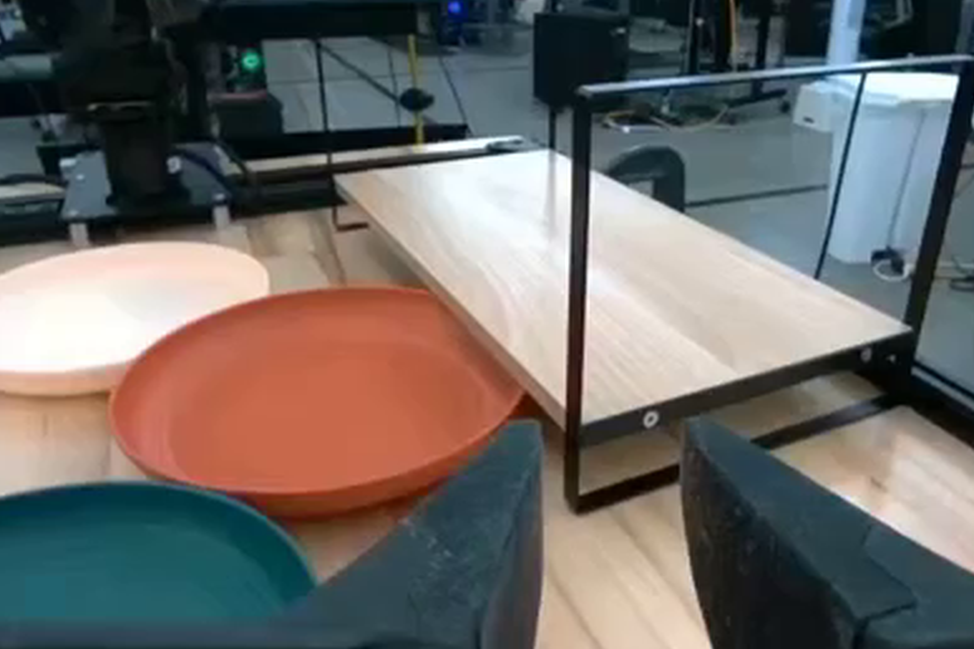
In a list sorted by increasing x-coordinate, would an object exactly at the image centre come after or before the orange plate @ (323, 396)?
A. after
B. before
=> A. after
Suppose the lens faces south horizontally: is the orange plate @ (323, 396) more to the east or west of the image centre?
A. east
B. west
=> A. east
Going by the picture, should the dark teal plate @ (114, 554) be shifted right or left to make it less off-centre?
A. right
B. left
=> A. right
